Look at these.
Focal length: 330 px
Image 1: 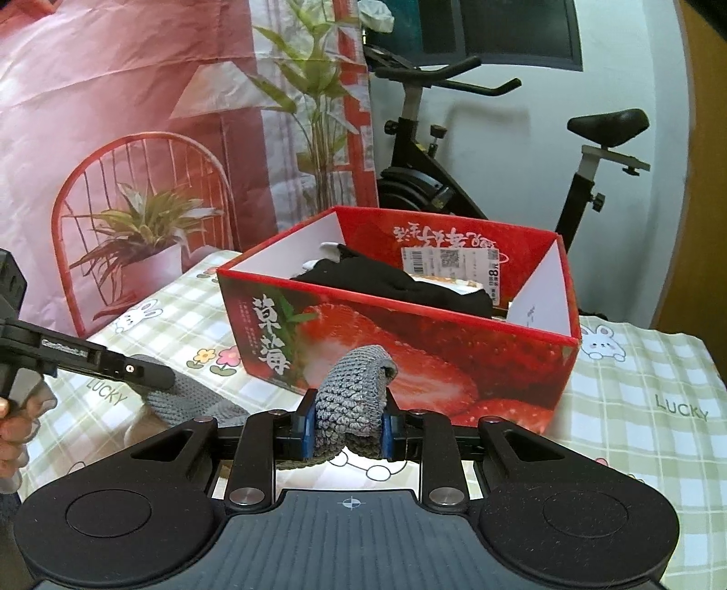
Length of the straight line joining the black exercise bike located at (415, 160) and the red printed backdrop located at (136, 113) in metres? 0.855 meters
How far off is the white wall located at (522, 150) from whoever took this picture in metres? 1.000 meters
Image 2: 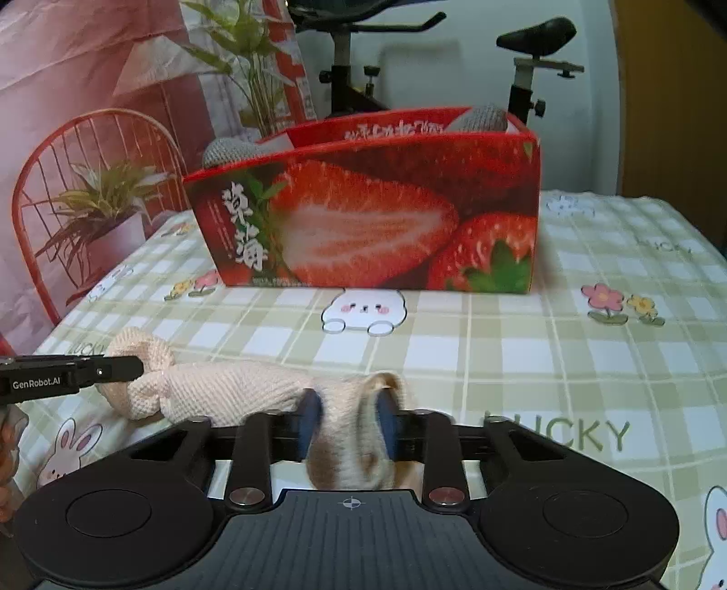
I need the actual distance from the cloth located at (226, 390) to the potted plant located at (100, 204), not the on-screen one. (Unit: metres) 0.618 meters
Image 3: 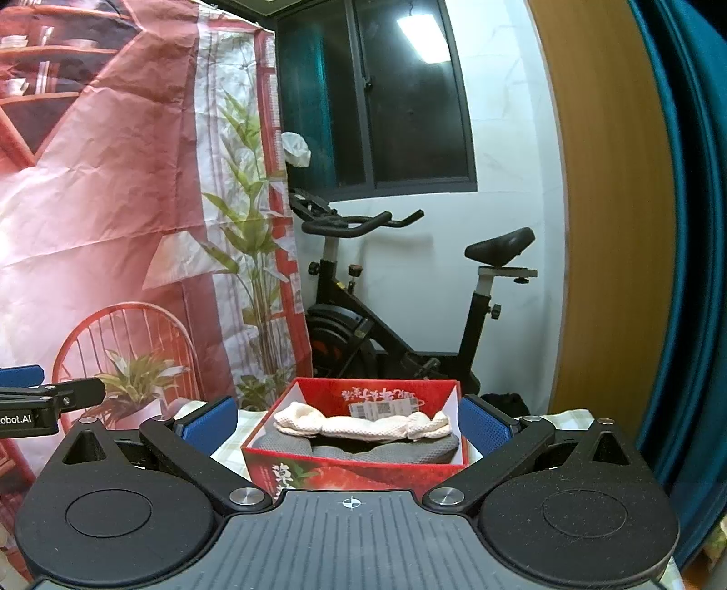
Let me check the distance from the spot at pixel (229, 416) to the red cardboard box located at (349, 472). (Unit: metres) 0.334 meters
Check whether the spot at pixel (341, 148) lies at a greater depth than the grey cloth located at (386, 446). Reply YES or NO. YES
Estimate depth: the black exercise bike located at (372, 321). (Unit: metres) 1.301 meters
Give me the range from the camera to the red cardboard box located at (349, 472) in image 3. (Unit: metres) 0.403 meters
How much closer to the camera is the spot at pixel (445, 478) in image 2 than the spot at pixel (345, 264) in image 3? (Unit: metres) 1.350 meters
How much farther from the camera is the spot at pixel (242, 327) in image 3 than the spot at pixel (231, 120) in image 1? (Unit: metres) 0.376 meters
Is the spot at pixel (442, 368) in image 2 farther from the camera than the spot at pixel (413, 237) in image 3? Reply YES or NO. NO
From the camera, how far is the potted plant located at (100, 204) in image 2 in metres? 0.516 meters
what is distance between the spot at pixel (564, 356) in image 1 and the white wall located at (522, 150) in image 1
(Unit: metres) 1.147 meters
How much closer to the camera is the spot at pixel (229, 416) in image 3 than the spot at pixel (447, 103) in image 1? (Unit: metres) 0.985 meters
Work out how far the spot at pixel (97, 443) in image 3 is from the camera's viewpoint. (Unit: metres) 0.065 meters
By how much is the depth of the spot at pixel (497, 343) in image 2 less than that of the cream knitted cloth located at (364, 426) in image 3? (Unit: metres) 0.256 meters
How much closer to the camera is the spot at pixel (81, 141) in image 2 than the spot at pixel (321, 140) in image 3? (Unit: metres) 1.225 meters
